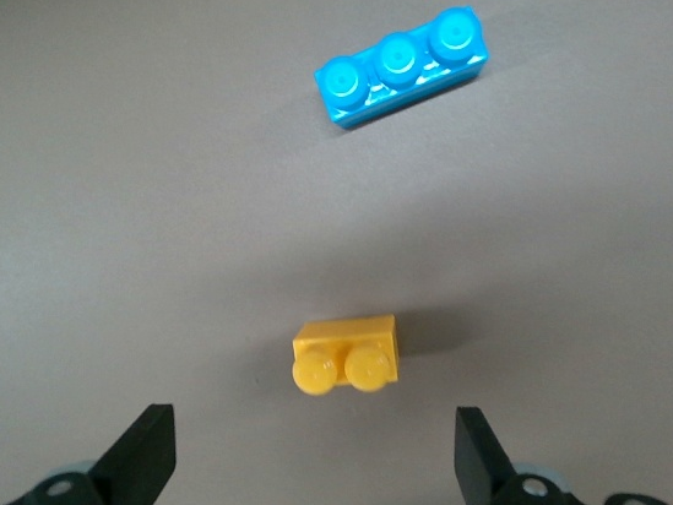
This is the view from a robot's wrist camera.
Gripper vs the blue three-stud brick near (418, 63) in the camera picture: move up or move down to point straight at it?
Head up to aim at the blue three-stud brick near (418, 63).
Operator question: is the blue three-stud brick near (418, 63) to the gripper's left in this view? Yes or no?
no
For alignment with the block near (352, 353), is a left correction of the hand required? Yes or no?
no
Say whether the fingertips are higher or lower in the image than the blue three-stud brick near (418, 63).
In the image, the fingertips appear lower than the blue three-stud brick near (418, 63).
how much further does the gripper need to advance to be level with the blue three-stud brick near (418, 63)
Estimated 10.0cm.
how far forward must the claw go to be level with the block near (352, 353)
About 11.3cm, forward only.
